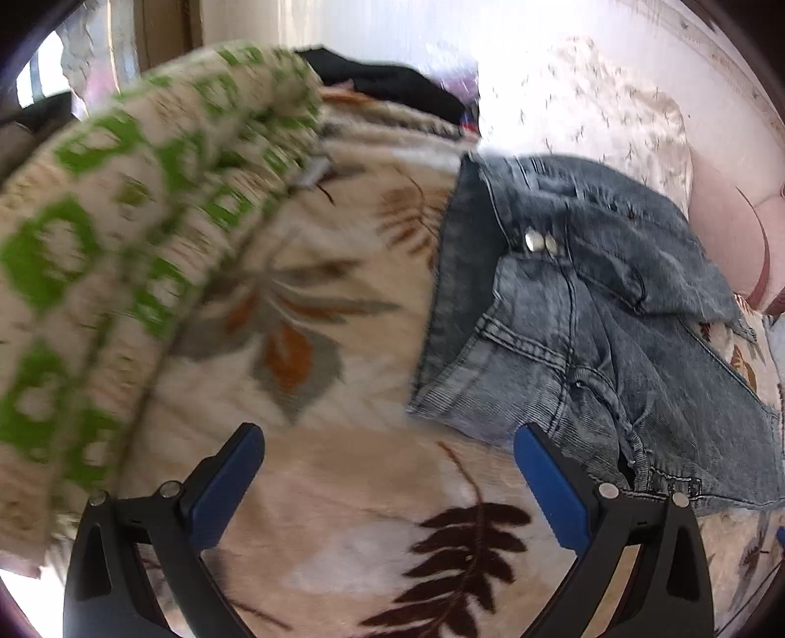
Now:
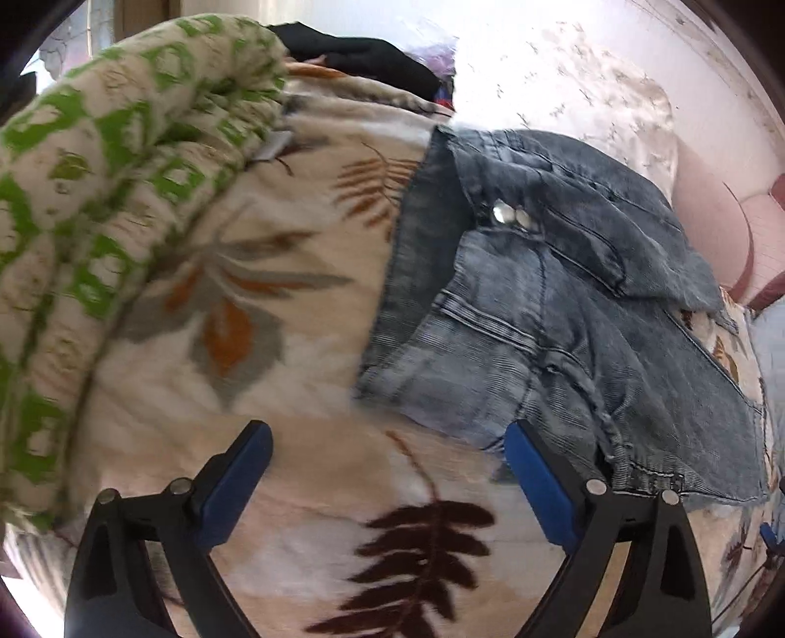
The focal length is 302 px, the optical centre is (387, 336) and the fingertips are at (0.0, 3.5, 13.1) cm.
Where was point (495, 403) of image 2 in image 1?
[532, 416]
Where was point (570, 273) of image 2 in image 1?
[594, 294]
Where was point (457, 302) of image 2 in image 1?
[496, 325]
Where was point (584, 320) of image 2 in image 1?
[608, 338]
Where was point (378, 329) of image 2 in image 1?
[427, 351]
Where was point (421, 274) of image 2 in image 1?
[461, 299]
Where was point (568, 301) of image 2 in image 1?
[593, 321]
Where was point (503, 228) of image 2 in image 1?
[534, 255]
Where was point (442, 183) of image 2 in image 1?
[474, 211]
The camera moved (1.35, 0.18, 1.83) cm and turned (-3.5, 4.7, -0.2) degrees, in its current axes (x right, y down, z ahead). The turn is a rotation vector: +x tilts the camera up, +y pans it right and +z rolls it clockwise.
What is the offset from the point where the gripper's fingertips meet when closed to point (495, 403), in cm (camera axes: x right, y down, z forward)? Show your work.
Match in image 1: (532, 416)
Lens distortion: too large to triangulate
Depth ≈ 12.2 cm
Right of the camera ≈ 4.7 cm
Down from the camera ≈ 2.9 cm
Offset = (right, down, depth) − fingertips = (4.7, 2.9, 12.2) − (0.0, 3.5, 13.1) = (4.7, -0.6, -0.9) cm
Would closing now pinch that exact spot? maybe
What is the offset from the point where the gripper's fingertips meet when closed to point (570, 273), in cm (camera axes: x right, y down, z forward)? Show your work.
Match in image 1: (594, 294)
Lens distortion: too large to triangulate
Depth ≈ 20.2 cm
Right of the camera ≈ 14.4 cm
Down from the camera ≈ -5.0 cm
Offset = (right, down, depth) − fingertips = (14.4, -5.0, 20.2) − (0.0, 3.5, 13.1) = (14.4, -8.5, 7.1) cm
Would closing now pinch that exact spot? no
